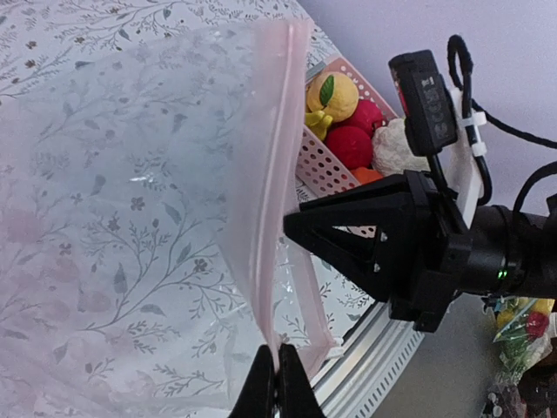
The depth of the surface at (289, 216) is 19 centimeters.
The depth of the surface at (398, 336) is 42 centimeters.
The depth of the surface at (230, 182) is 36 centimeters.
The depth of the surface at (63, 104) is 28 centimeters.
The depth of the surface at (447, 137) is 13 centimeters.
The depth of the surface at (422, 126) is 13 centimeters.
